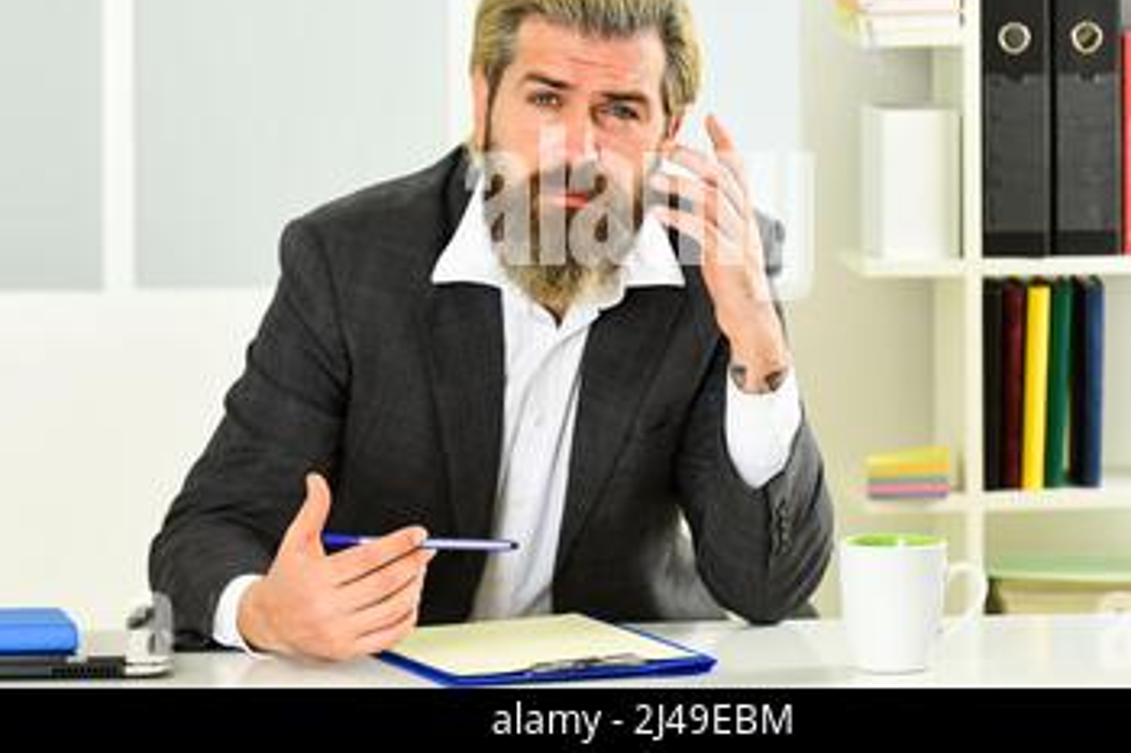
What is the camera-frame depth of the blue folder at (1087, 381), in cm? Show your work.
Opposite edges: (1090, 277), (1085, 486)
True size across the view: about 30.1 cm
Apparent size = sqrt((1090 - 1085)^2 + (486 - 277)^2) = 209 px
Focal length: about 2500 px
Distance from the camera = focal length * true size / apparent size = 2500 * 30.1 / 209 = 360.0 cm
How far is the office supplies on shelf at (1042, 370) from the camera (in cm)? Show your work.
Opposite edges: (1042, 278), (1042, 488)
True size across the view: about 30.1 cm
Apparent size = 488 - 278 = 210 px
Distance from the camera = focal length * true size / apparent size = 2500 * 30.1 / 210 = 358.3 cm
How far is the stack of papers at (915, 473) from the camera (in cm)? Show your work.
Opposite edges: (865, 475), (954, 472)
True size across the view: about 12.6 cm
Apparent size = sqrt((954 - 865)^2 + (475 - 472)^2) = 89 px
Distance from the camera = focal length * true size / apparent size = 2500 * 12.6 / 89 = 353.9 cm
